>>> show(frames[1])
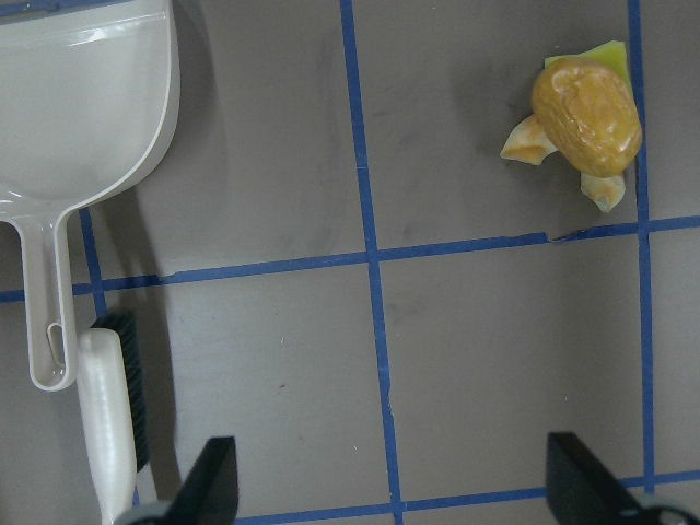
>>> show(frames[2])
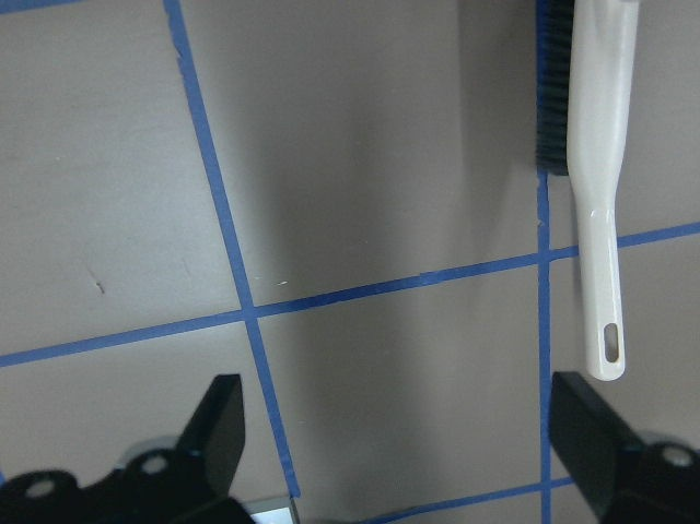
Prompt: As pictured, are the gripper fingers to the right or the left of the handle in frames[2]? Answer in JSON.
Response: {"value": "left"}

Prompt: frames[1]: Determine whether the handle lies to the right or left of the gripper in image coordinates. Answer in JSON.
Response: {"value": "left"}

